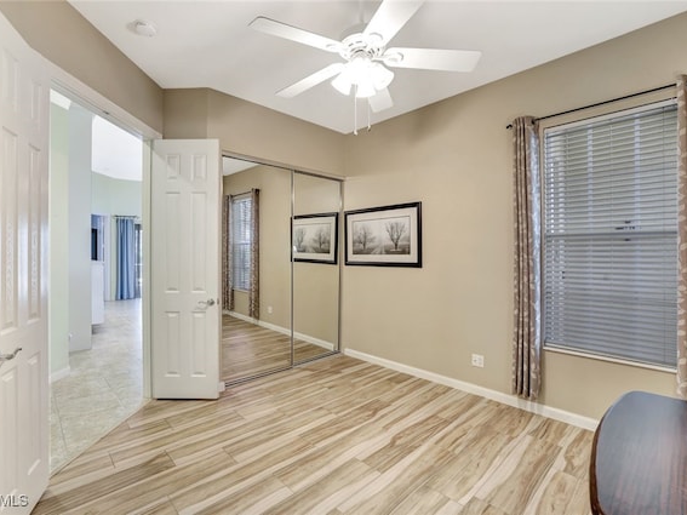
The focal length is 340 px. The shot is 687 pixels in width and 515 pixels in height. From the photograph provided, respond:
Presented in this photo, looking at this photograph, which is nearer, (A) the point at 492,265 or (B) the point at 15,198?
(B) the point at 15,198

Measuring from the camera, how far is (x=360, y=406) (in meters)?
3.02

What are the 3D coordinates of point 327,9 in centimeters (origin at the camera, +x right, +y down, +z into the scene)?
(-10, -154, 210)

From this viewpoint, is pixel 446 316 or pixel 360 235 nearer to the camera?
pixel 446 316

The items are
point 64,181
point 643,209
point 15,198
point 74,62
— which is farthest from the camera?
point 64,181

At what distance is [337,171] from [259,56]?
6.30 feet

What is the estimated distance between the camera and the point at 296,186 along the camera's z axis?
13.3 ft

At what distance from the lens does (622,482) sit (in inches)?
31.8

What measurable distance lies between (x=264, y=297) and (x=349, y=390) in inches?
56.3

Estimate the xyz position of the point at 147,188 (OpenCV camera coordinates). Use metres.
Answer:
(-1.80, -0.63, 3.05)

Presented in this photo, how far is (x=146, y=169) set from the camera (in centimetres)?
305

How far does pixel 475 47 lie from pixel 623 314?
2230mm

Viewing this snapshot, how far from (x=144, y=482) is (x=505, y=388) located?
2842mm

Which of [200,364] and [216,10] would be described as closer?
[216,10]

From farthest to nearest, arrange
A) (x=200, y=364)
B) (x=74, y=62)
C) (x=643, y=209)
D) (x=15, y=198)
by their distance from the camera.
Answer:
(x=200, y=364), (x=643, y=209), (x=74, y=62), (x=15, y=198)

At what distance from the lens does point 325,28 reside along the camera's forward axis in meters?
2.29

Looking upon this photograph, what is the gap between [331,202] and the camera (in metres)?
4.42

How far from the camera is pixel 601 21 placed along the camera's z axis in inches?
91.4

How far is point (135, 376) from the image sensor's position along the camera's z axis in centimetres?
363

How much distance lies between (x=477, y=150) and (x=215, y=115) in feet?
8.18

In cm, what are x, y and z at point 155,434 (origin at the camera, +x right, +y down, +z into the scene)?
(-139, 131, 247)

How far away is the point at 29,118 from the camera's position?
1.64 metres

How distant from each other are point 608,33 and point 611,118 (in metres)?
0.57
